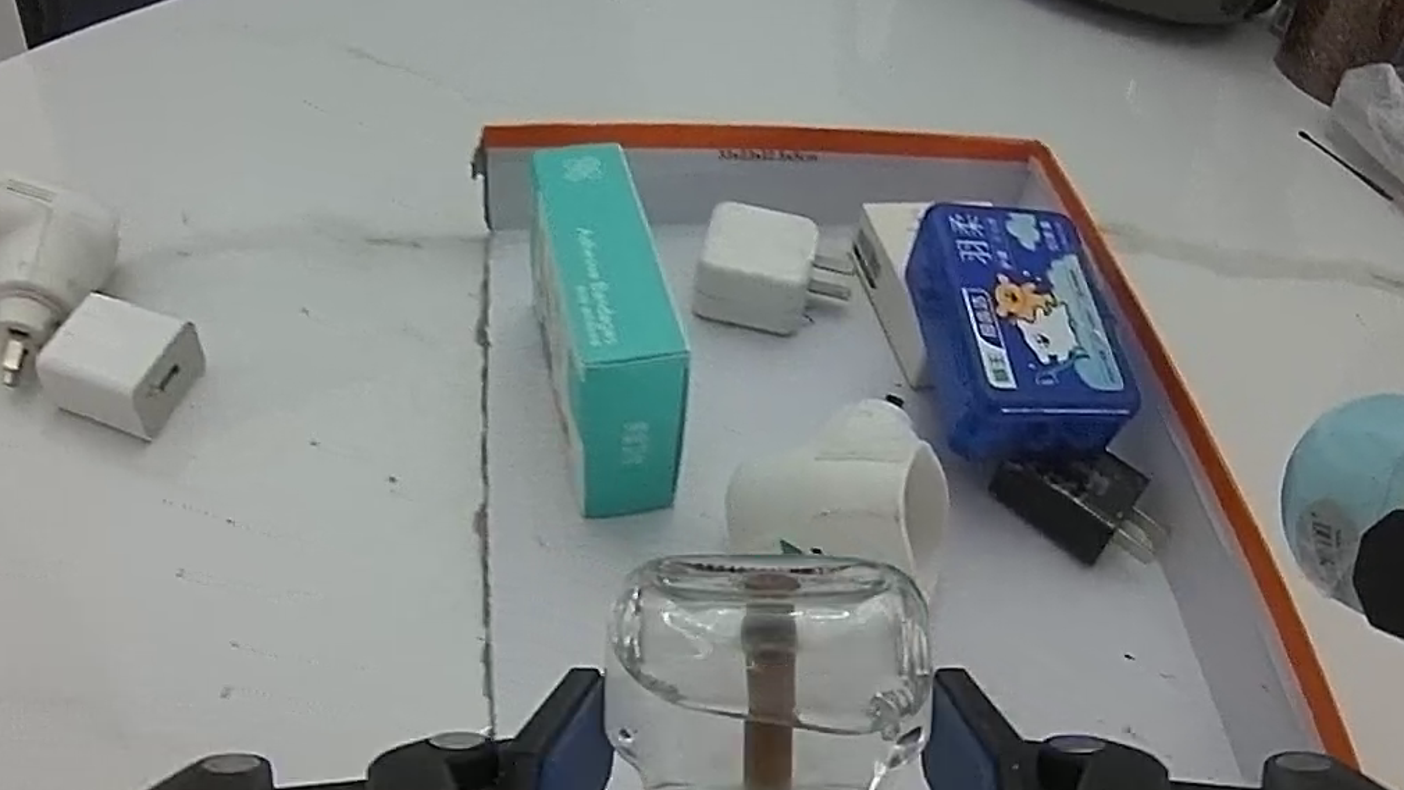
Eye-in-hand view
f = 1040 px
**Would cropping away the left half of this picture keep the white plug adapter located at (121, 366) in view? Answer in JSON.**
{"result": "no"}

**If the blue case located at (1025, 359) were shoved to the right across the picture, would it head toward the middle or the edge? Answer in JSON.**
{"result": "the edge"}

